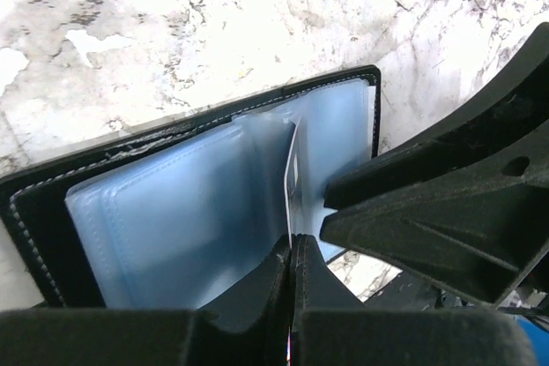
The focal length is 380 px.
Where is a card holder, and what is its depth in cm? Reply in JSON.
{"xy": [115, 206], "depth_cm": 10.4}
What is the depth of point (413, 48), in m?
0.22
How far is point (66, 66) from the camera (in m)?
0.10
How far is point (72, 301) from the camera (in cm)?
11.6
